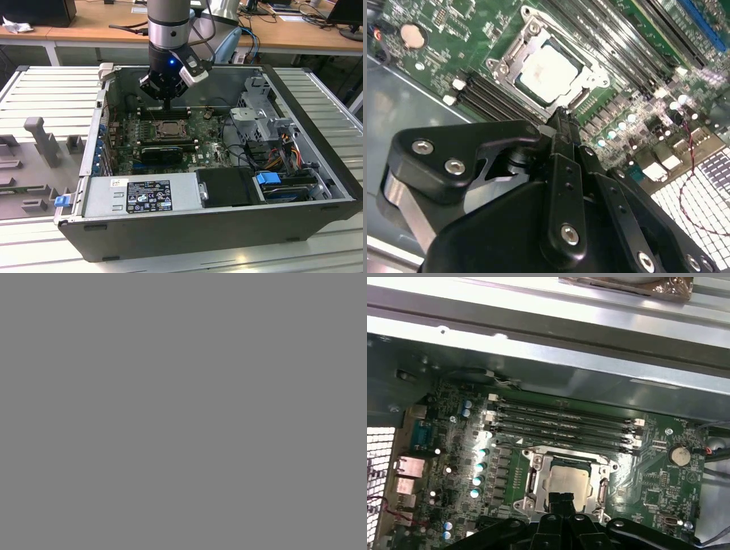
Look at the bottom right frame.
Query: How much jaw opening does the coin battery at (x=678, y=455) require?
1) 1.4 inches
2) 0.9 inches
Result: 2)
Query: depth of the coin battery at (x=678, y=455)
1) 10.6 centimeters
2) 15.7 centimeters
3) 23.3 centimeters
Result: 3)
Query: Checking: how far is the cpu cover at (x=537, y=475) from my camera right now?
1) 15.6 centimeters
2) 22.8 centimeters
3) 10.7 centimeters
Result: 2)
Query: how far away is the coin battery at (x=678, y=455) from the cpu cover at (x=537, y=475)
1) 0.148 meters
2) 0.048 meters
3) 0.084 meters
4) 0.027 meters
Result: 1)
